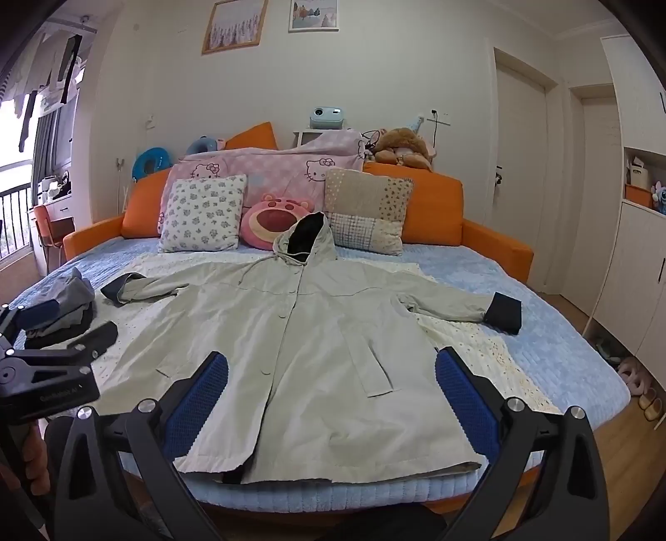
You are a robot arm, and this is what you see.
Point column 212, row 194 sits 106.5 centimeters from the camera.
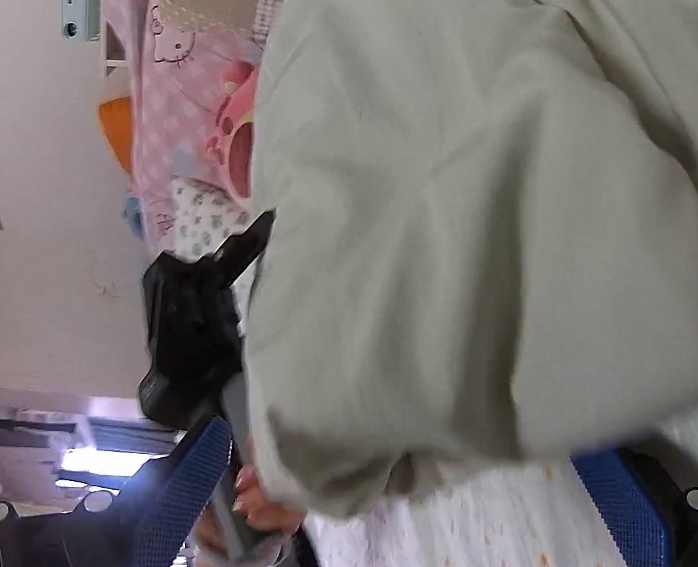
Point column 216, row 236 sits 97.5 centimeters from the camera.
